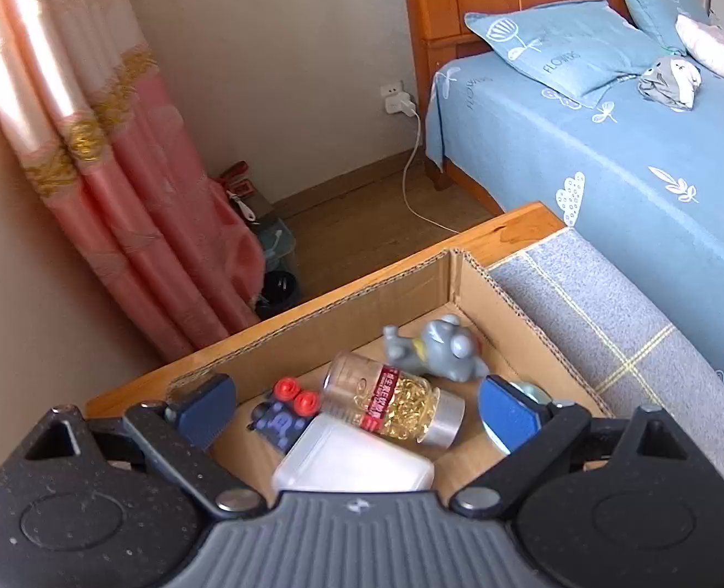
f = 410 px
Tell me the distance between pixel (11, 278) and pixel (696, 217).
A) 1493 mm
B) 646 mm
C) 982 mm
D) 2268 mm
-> C
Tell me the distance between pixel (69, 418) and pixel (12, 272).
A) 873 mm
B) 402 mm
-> B
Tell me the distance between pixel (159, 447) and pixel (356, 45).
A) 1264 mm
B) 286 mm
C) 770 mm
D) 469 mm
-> A
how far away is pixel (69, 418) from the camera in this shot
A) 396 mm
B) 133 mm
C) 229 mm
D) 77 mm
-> D
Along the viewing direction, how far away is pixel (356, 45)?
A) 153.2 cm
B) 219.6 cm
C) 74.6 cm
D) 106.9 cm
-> D
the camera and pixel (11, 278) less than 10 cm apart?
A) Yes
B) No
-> B
